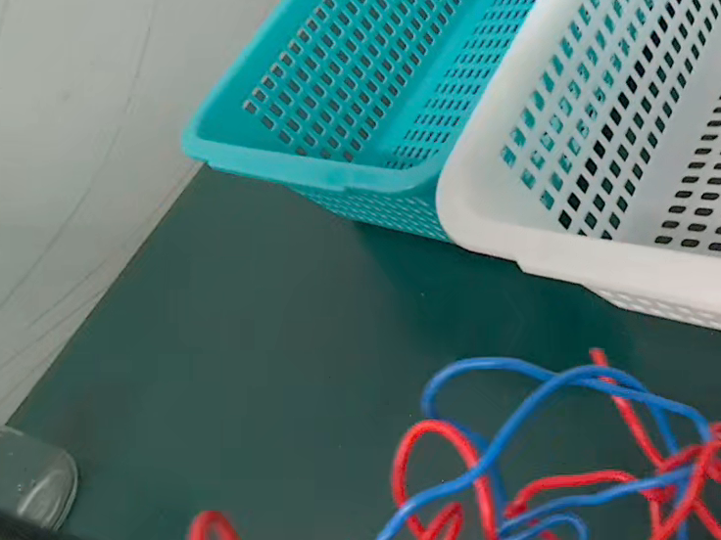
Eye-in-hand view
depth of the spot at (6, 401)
0.74 m
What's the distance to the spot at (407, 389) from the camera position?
0.40 m
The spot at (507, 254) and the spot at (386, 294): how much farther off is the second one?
0.21 m
